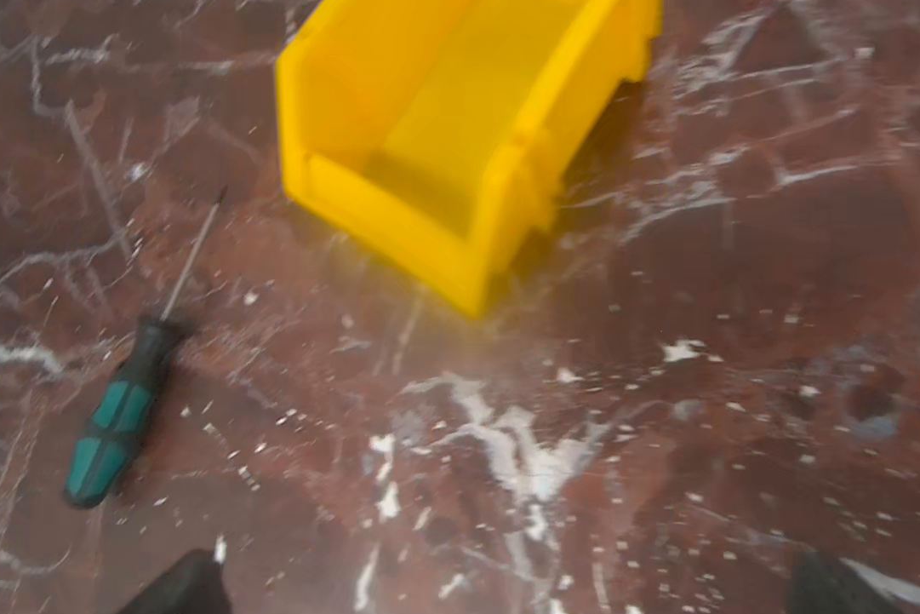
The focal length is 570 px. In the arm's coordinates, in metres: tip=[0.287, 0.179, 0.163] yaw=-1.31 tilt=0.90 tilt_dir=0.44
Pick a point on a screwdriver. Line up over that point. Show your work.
Screwdriver: pixel (114, 431)
Going straight down, the gripper lands at: (591, 545)
Offset right in the image: about -0.219 m
Offset up in the image: about 0.043 m
Image right, in the arm's axes = (cos(yaw), sin(yaw)) = (cos(-1.31), sin(-1.31)) = (0.258, -0.966)
Image up, in the arm's axes = (-sin(yaw), cos(yaw)) = (0.966, 0.258)
Move = offset right * image right + offset up * image up = -0.219 * (0.258, -0.966) + 0.043 * (0.966, 0.258) = (-0.015, 0.223) m
New position = tip + move = (0.287, 0.179) + (-0.015, 0.223) = (0.272, 0.402) m
Length of the move = sqrt((-0.015)^2 + 0.223^2) = 0.224 m
Lined up before the move (within 0.02 m)? 0.224 >= 0.02, so no
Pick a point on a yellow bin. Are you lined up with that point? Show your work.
Yellow bin: pixel (454, 65)
Going straight down, the gripper lands at: (591, 545)
Offset right in the image: about -0.064 m
Offset up in the image: about 0.230 m
Image right, in the arm's axes = (cos(yaw), sin(yaw)) = (cos(-1.31), sin(-1.31)) = (0.258, -0.966)
Image up, in the arm's axes = (-sin(yaw), cos(yaw)) = (0.966, 0.258)
Move = offset right * image right + offset up * image up = -0.064 * (0.258, -0.966) + 0.230 * (0.966, 0.258) = (0.206, 0.121) m
New position = tip + move = (0.287, 0.179) + (0.206, 0.121) = (0.493, 0.300) m
Length of the move = sqrt(0.206^2 + 0.121^2) = 0.239 m
Lined up (within 0.02 m)? 0.239 >= 0.02, so no
